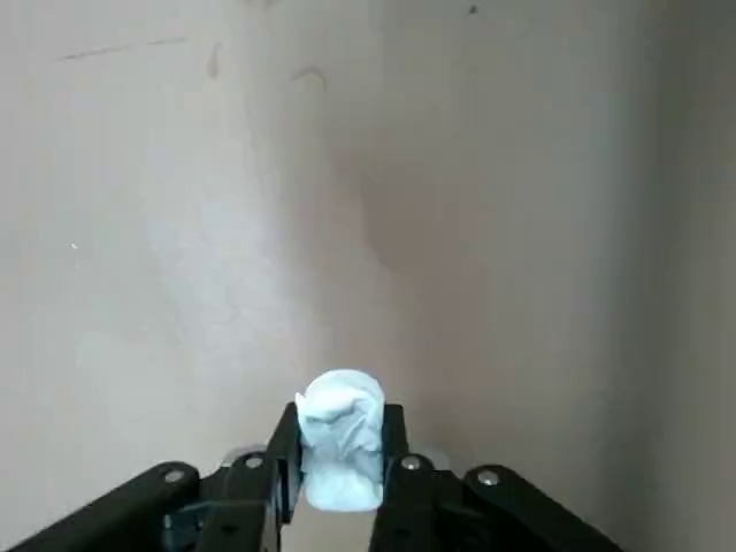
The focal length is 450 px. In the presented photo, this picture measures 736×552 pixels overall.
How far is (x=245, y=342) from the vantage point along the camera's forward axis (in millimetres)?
252

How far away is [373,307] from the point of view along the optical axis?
24.6cm

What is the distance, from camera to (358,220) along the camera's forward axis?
23.3 cm

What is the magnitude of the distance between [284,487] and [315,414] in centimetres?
2.8

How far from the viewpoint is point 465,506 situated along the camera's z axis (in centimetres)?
10.1

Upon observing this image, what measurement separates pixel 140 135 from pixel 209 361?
12.6 centimetres

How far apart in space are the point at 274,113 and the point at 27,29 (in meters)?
0.12

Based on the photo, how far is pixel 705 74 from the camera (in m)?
0.21

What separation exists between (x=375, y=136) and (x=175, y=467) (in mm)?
171

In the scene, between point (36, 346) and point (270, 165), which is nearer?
point (270, 165)

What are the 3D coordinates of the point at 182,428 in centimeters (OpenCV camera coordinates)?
(-11.3, 8.8, 26.8)

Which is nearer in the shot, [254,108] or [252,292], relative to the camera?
[254,108]

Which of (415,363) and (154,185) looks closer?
(154,185)

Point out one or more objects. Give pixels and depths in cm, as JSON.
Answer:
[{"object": "modeling clay sample", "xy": [340, 403], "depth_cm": 14.1}]

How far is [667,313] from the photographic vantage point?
0.24 meters

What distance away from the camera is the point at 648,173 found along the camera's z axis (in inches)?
8.84

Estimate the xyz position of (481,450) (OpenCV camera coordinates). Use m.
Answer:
(0.068, 0.102, 0.271)

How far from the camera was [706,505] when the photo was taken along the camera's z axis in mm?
281
